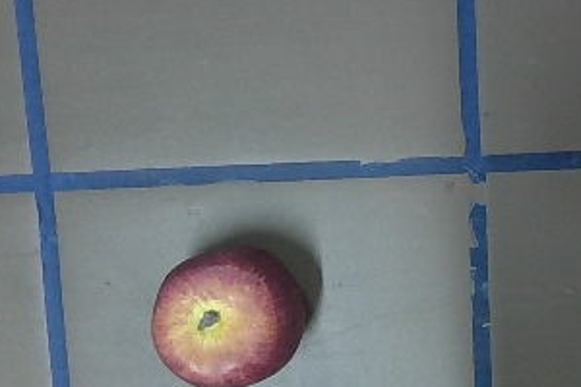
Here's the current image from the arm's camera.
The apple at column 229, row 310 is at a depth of 45.0 centimetres.
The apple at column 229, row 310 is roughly 7.9 centimetres across.
